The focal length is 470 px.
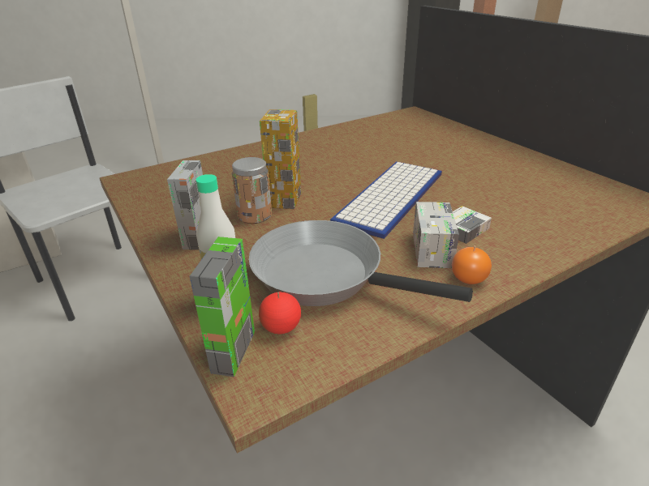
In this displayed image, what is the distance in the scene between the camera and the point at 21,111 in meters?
1.888

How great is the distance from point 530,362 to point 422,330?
1074 mm

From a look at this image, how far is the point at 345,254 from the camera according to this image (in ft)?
3.047

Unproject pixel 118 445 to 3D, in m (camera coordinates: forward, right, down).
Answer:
(1.468, -0.640, 0.633)

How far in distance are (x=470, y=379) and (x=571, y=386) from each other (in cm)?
31.7

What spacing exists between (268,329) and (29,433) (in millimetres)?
1255

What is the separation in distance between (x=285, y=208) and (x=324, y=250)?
0.203 metres

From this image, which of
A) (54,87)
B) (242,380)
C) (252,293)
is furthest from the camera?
(54,87)

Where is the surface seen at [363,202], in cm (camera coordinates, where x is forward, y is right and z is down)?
(108.1, 9.0, -9.2)

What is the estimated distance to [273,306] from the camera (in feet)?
2.360

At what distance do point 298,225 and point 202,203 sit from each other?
278 mm

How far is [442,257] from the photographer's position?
2.884 feet

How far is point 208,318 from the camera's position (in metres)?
0.623

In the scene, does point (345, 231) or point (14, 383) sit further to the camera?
point (14, 383)

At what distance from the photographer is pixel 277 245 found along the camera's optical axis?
36.79 inches

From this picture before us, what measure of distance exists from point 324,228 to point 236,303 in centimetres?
34.3

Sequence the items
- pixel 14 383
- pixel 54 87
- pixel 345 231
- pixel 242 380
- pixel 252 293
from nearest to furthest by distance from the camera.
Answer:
pixel 242 380
pixel 252 293
pixel 345 231
pixel 14 383
pixel 54 87

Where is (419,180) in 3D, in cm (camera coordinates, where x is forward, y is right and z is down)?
(117.6, 23.6, -15.7)

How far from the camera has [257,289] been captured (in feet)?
2.782

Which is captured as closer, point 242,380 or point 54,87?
point 242,380

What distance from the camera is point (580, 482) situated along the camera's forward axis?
134.4 cm

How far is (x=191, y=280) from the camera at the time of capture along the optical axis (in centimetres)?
59.2

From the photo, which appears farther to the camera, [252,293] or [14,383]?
[14,383]
